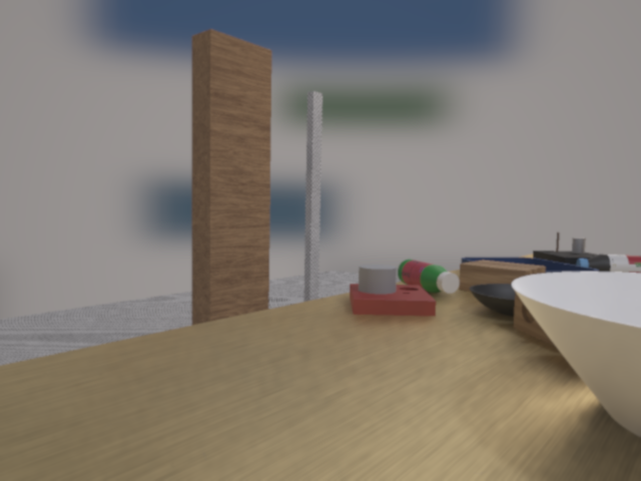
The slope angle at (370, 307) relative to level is 90°.
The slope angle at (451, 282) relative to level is 90°.
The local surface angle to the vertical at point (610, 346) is 37°.
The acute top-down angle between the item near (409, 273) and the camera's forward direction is 20°.
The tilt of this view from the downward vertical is 86°.
